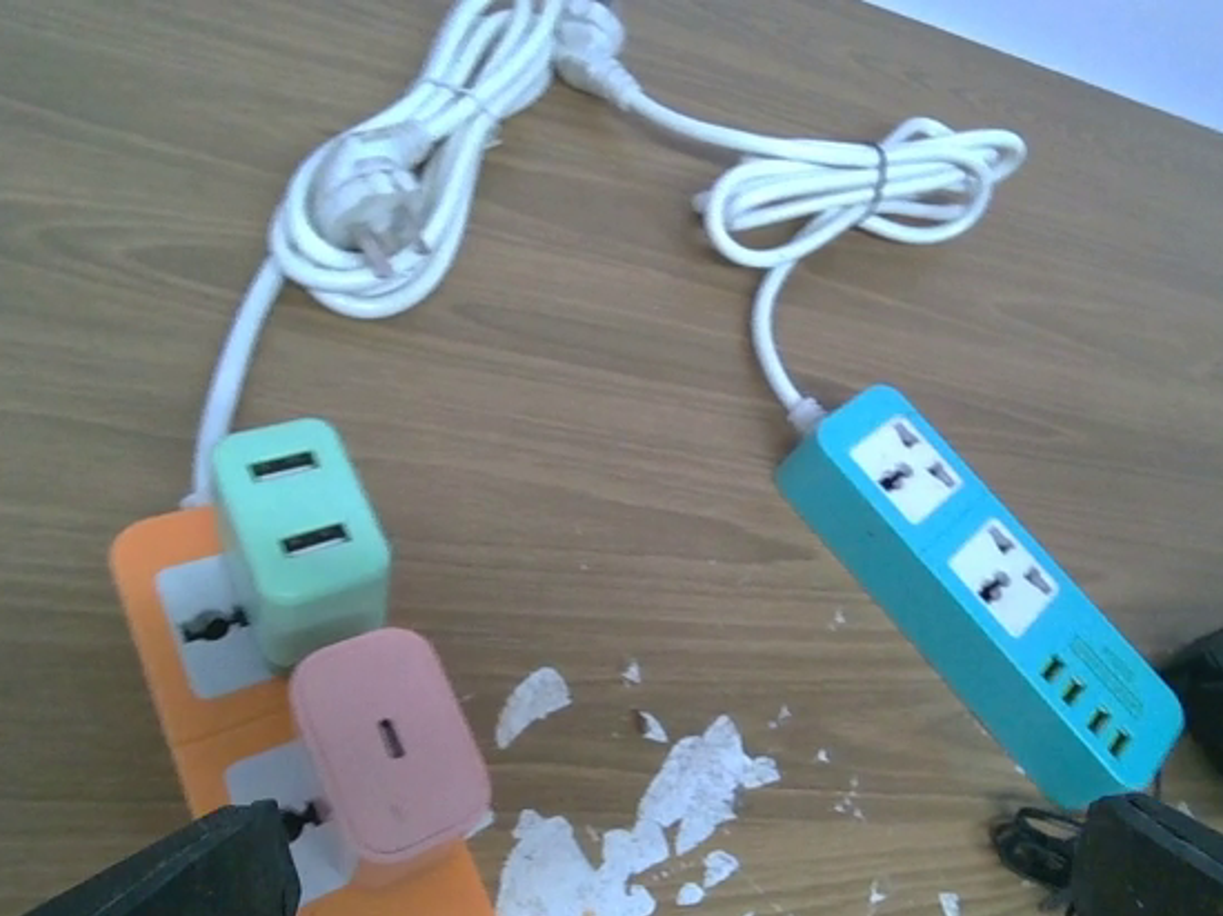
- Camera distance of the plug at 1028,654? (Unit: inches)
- 11.2 in
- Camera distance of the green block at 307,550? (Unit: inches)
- 6.7 in
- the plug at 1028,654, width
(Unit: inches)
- 2.2 in
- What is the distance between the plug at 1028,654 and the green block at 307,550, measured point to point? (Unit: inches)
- 8.7 in
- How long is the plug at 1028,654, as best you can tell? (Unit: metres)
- 0.158 m
